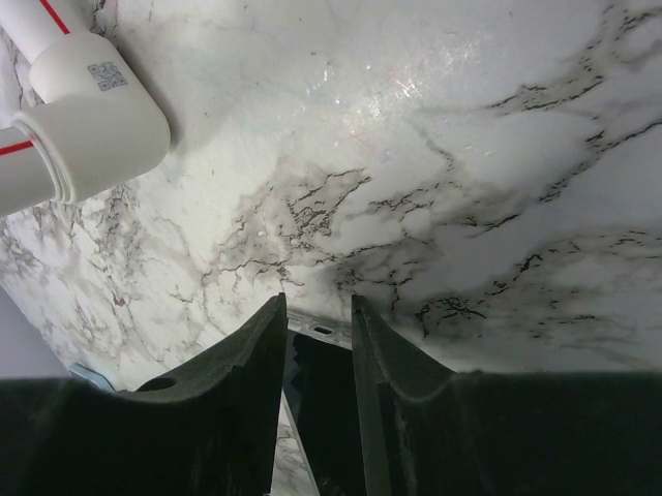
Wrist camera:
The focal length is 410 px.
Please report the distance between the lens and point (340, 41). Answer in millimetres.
104 millimetres
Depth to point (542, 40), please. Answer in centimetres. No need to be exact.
8 centimetres
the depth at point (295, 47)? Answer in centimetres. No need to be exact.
11 centimetres
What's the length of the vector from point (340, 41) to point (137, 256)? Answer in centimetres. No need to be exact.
21 centimetres
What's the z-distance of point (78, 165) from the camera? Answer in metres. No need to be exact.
0.13 metres
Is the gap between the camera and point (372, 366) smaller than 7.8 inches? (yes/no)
Yes
